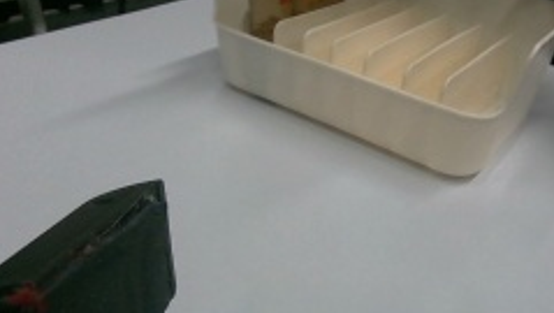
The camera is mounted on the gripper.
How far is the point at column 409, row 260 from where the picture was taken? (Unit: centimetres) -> 24.9
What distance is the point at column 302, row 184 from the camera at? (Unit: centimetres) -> 30.3
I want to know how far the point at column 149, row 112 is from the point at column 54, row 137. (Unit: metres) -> 0.062
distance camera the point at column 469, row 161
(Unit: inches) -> 11.7
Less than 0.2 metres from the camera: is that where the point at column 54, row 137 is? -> No.
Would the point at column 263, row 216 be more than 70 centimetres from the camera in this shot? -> No.
